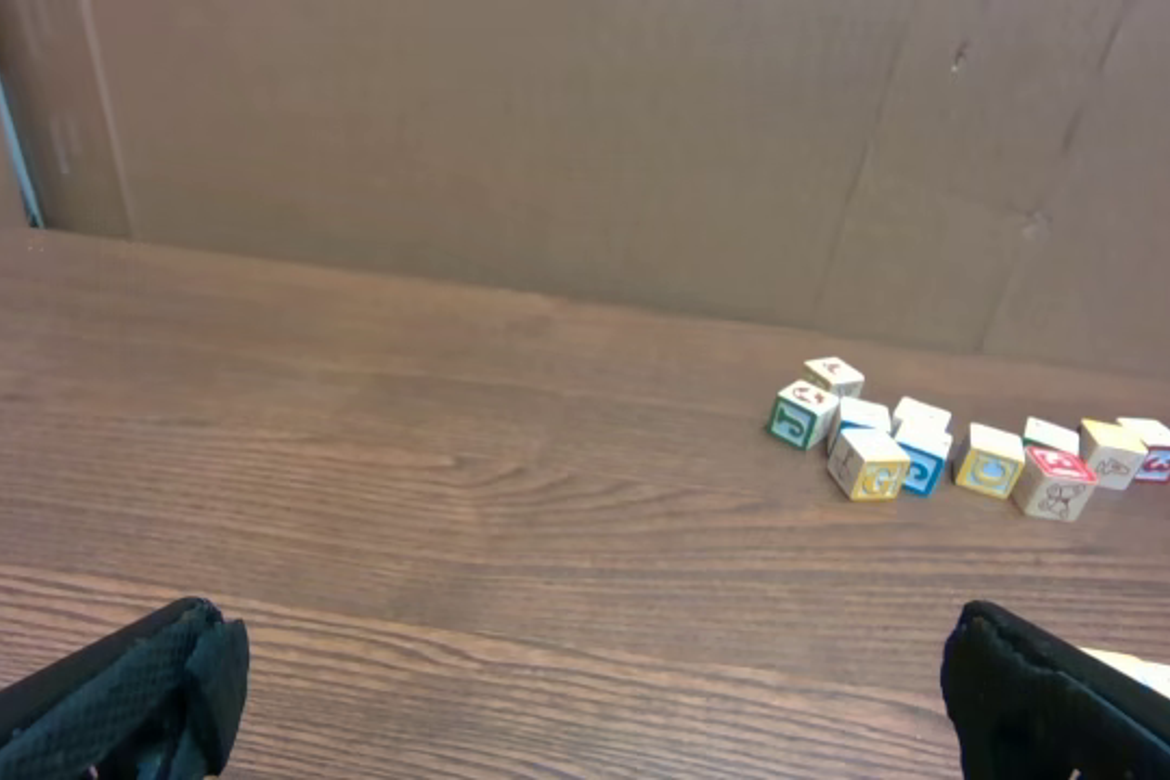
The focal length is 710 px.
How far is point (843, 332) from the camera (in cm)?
62.2
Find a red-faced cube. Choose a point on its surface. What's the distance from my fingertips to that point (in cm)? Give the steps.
Where the fingertips would meet: at (562, 641), depth: about 9.5 cm
Red-faced cube: at (1166, 447), depth: about 44.5 cm
Ahead = object depth - fingertip depth = 44.5 - 9.5 = 35.0 cm
Right of the fingertips: about 38.3 cm
Down from the fingertips: about 0.1 cm
Straight-line distance = sqrt(ahead^2 + right^2 + down^2) = sqrt(35.0^2 + 38.3^2 + 0.1^2) = 51.9 cm
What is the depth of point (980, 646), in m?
0.081
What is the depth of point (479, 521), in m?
0.360
